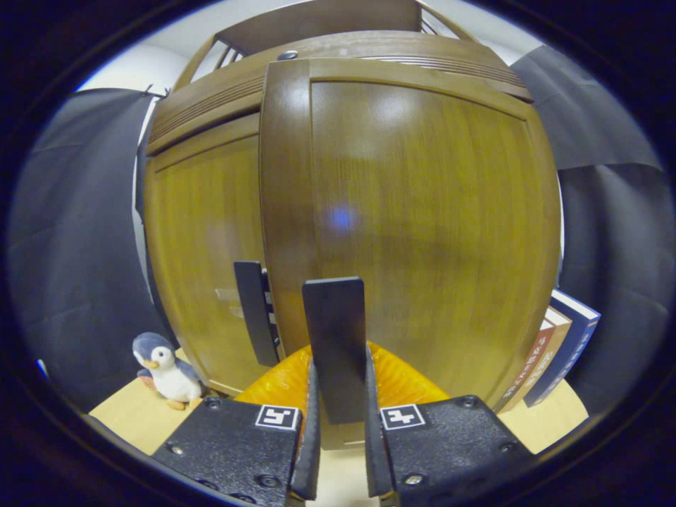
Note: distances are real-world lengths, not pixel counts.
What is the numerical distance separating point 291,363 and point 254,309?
11.8cm

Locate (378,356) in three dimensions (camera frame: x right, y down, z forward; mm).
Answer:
(24, 69, 120)

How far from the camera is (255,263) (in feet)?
0.640

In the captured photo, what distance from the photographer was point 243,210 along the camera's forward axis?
21.7 cm

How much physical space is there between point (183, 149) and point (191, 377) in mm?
511

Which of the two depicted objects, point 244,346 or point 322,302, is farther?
point 244,346

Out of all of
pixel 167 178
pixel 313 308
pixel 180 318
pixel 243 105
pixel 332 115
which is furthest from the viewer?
pixel 180 318

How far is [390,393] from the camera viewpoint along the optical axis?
0.261ft

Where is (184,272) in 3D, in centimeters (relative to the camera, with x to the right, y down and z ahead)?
(-20.9, 2.7, 25.6)

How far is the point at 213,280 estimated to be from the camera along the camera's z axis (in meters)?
0.248

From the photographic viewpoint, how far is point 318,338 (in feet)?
0.363

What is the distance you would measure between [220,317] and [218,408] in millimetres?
240

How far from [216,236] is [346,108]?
0.200 m

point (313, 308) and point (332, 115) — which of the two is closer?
point (313, 308)

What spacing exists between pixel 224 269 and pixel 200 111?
0.799 ft

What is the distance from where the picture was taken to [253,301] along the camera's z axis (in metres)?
0.209

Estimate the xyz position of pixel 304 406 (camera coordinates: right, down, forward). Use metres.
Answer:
(-0.014, 0.071, 0.072)

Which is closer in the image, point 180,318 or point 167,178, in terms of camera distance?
point 167,178

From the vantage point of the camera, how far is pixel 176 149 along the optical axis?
21.8 centimetres

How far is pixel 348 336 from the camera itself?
0.113 m

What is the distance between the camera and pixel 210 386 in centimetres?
35.3

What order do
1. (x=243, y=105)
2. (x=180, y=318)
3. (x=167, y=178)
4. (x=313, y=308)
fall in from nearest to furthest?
(x=313, y=308), (x=243, y=105), (x=167, y=178), (x=180, y=318)

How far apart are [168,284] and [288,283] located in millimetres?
258
